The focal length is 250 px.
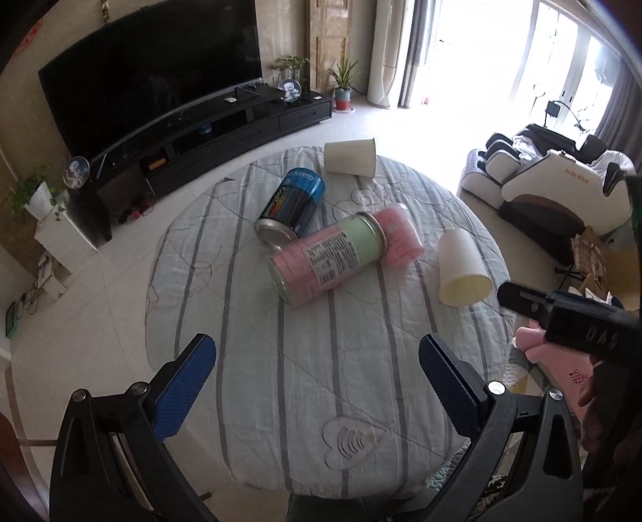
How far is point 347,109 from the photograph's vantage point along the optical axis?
2.062 meters

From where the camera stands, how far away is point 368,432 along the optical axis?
0.705ft

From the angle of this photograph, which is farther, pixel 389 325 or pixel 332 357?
pixel 389 325

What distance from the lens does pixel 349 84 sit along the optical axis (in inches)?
78.00

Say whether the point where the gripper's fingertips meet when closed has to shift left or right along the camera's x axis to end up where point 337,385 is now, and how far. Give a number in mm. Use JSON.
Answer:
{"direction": "right", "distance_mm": 25}

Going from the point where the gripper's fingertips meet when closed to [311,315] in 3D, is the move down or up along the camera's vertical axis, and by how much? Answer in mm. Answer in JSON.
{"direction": "down", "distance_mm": 26}

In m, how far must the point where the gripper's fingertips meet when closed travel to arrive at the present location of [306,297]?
0.134

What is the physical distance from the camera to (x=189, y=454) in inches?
26.51

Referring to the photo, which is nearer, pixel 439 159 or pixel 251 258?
pixel 251 258

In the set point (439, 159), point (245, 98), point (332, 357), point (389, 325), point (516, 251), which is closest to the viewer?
point (332, 357)

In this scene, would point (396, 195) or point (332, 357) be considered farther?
point (396, 195)

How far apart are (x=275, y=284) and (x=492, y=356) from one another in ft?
1.022

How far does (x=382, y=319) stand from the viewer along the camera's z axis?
286mm

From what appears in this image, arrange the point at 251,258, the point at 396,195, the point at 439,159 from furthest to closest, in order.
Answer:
the point at 439,159 > the point at 396,195 > the point at 251,258

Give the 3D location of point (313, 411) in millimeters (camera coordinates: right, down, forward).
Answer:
(-2, 156, 228)

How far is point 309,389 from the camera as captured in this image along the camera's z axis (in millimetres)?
242

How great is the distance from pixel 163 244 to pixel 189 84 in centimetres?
151.1

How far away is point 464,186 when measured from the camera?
1.489 meters

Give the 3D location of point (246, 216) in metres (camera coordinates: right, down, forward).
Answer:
(-0.107, -0.074, 0.368)

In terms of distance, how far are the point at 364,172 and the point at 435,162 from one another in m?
1.672

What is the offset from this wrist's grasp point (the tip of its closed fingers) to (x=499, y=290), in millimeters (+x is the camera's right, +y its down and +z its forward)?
(126, -17, 4)

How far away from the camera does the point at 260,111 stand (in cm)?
155.5

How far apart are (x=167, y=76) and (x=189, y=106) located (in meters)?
0.304

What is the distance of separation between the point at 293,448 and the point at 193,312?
7.97 inches

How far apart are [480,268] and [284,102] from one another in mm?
1920

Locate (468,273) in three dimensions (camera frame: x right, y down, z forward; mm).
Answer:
(175, 11, 244)

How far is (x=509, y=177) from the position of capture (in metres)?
1.155
